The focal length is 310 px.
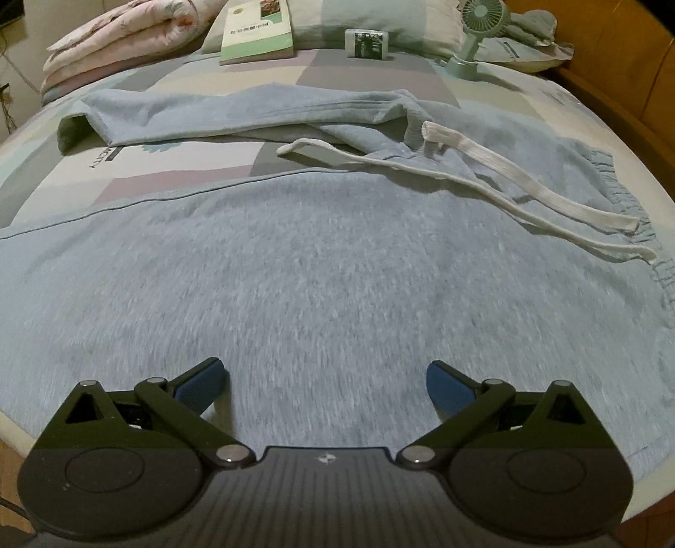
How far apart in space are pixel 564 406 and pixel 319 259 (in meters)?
0.151

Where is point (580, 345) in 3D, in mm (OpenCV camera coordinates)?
(156, 34, 146)

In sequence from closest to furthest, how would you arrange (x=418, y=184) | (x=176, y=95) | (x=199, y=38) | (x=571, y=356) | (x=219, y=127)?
1. (x=571, y=356)
2. (x=418, y=184)
3. (x=219, y=127)
4. (x=176, y=95)
5. (x=199, y=38)

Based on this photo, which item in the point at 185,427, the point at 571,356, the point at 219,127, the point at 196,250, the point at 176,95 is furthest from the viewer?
the point at 176,95

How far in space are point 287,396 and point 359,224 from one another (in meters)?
0.120

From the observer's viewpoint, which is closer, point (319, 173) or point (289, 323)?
point (289, 323)

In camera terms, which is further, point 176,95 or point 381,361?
point 176,95

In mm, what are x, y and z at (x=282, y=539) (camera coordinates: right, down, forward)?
(-7, 38, 37)

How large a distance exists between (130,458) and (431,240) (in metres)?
0.193

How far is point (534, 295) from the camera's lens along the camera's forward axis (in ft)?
0.550

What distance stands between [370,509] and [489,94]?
60.2 cm

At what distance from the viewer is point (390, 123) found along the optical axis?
24.4cm

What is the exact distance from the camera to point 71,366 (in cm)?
14.4

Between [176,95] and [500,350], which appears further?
[176,95]

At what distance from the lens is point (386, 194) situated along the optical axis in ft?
0.716

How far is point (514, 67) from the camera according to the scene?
2.010 ft

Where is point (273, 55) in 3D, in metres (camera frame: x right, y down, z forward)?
(-0.115, -0.500, 0.526)

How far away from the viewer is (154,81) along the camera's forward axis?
52.0 cm

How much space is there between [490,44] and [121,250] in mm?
994

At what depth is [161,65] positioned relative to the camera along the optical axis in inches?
25.16

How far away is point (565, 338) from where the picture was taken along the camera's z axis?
0.150m

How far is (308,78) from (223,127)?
22.5cm

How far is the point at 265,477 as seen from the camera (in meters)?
0.051
